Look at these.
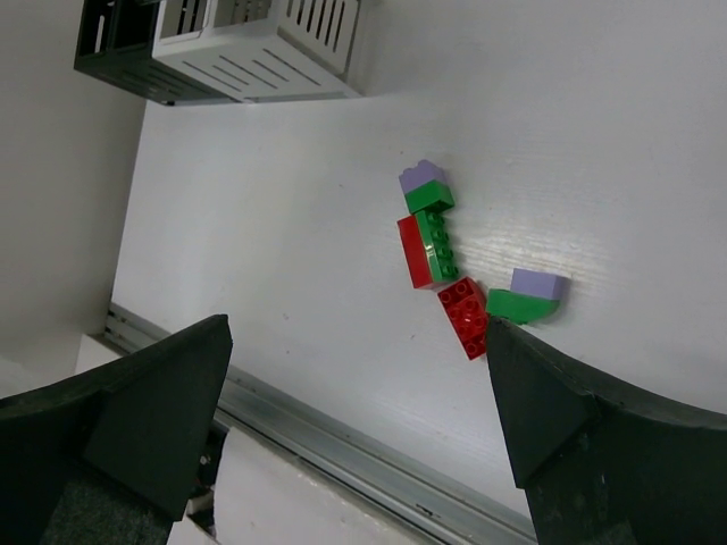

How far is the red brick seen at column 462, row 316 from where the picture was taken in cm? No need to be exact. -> 37 cm
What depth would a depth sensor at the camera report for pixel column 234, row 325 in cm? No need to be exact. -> 56 cm
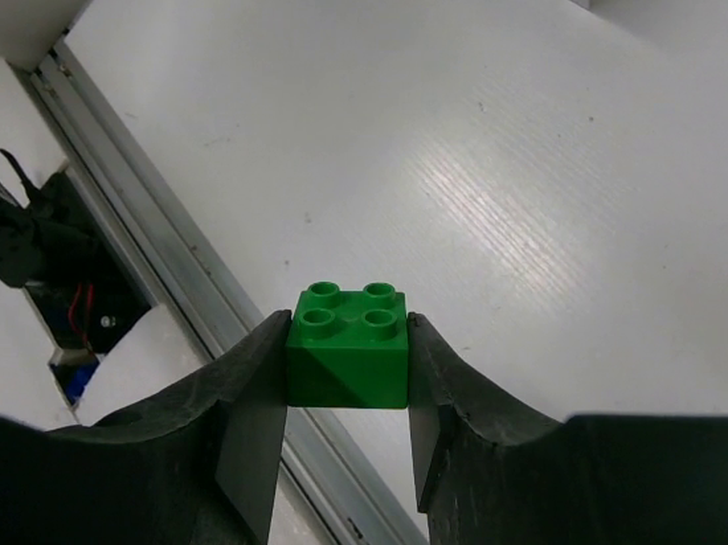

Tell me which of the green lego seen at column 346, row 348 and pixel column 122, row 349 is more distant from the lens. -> Pixel column 122, row 349
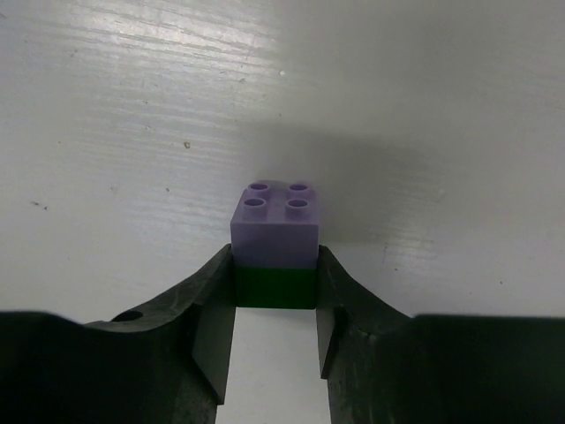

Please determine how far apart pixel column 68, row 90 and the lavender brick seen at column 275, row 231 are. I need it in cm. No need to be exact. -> 10 cm
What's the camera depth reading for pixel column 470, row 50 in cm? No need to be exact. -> 12 cm
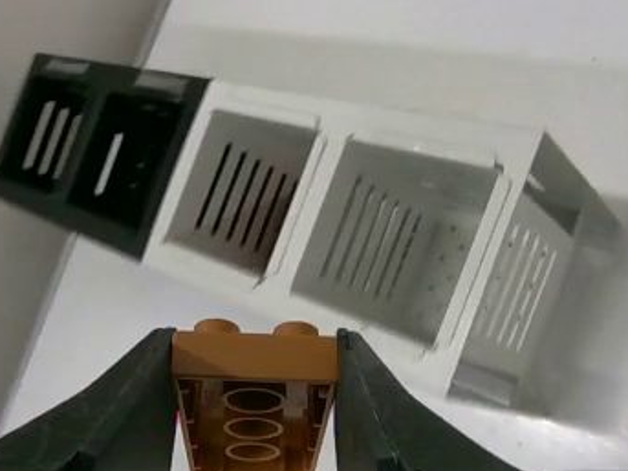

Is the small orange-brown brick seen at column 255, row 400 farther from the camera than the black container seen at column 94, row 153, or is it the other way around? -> The black container
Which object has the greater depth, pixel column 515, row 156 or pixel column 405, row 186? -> Pixel column 405, row 186
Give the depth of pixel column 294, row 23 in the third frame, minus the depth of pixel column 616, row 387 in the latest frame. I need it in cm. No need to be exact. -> -23 cm
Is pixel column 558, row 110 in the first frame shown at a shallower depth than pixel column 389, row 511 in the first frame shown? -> Yep
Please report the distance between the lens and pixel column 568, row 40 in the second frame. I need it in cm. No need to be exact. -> 36 cm
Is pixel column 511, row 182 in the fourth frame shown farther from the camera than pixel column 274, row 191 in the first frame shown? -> Nope
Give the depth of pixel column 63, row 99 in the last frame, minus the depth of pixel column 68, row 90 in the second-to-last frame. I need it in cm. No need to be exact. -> 38 cm
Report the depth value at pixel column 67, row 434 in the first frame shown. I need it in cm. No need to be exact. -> 7 cm
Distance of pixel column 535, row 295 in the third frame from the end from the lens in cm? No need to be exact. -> 35 cm
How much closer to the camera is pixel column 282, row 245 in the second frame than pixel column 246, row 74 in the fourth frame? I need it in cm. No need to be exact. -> 13 cm
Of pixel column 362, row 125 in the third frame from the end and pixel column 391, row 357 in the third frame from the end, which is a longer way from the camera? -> Pixel column 362, row 125 in the third frame from the end
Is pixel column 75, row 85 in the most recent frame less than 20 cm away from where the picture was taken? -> Nope
